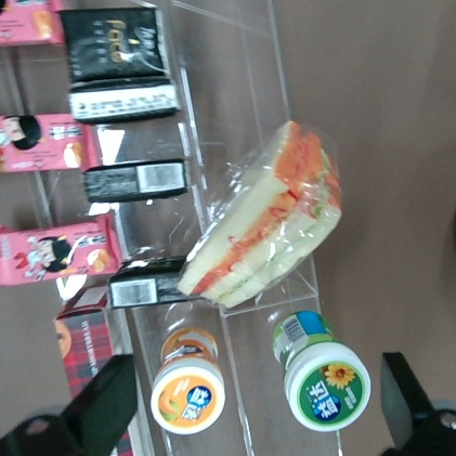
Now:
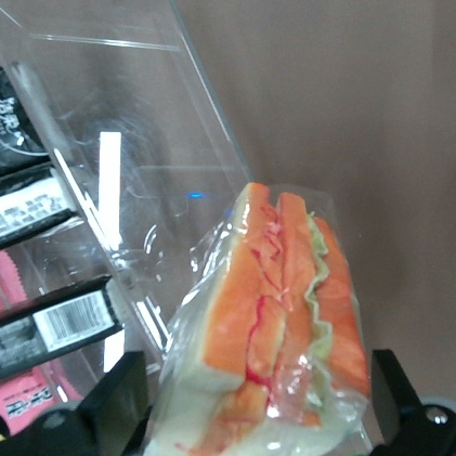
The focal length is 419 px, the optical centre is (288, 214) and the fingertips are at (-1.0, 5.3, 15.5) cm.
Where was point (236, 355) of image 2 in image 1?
[290, 179]
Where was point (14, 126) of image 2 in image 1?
[150, 47]
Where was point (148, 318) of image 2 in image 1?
[197, 198]
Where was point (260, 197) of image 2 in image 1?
[296, 129]
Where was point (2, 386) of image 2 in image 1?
[75, 224]
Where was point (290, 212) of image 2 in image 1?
[312, 142]
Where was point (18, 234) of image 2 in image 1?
[143, 114]
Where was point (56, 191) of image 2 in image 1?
[172, 94]
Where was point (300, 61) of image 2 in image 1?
[333, 57]
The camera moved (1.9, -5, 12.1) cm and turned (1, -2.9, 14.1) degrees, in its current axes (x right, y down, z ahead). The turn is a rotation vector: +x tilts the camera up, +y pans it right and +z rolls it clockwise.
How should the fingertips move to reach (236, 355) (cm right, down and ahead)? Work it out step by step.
Same point in image 1: (290, 179)
Lens distortion: small
Without the rotation = (290, 179) rotated by (-1, 2.9, -14.1) degrees = (303, 184)
Disparity in y = 184 - 355 = -171 px
Pixels from centre = 184 - 214 = -30 px
Depth = (focal length * move down - pixels from centre * move ahead) / disparity = (419 * (-5) - (-30) * 12.1) / (-171) = (-2095 - (-363)) / (-171) = -1732 / (-171) = 10.1 cm
Right of the camera = (x - centre x) * depth / focal length = (236 - 288) * 10.1 / 419 = -1.3 cm
Down from the camera = (y - centre y) * depth / focal length = (355 - 214) * 10.1 / 419 = 3.4 cm
From the fingertips = (right, down, depth) - fingertips = (-1.3, 3.4, 10.1) - (-1.0, 5.3, 15.5) = (-0.3, -1.9, -5.4) cm
Between the fingers? no
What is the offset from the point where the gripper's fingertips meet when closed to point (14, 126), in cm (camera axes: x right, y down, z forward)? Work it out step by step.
Same point in image 1: (150, 47)
Lens distortion: small
Without the rotation = (150, 47) rotated by (-1, 2.9, -14.1) degrees = (139, 93)
Disparity in x = 139 - 14 = 125 px
Pixels from centre = 139 - 288 = -149 px
Depth = (focal length * move right - pixels from centre * move ahead) / disparity = (419 * 1.9 - (-149) * 12.1) / 125 = (796.1 - (-1802.9)) / 125 = 2599 / 125 = 20.8 cm
Right of the camera ~ -13.8 cm
Down from the camera ~ -4.4 cm
From the fingertips = (right, down, depth) - fingertips = (-13.8, -4.4, 20.8) - (-1.0, 5.3, 15.5) = (-12.8, -9.7, 5.3) cm
Between the fingers? no
